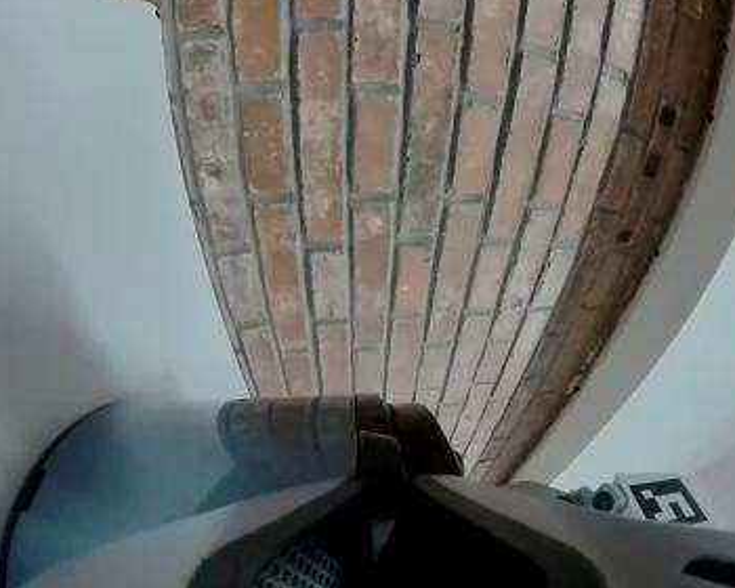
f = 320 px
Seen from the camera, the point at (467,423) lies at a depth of 0.66 meters.
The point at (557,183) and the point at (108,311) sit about 0.50 meters from each other.
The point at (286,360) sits 0.49 meters from the camera.
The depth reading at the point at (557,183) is 0.37 meters.
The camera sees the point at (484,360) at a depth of 0.54 meters.
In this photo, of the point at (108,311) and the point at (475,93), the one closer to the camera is the point at (108,311).
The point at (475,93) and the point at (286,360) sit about 0.45 meters from each other.
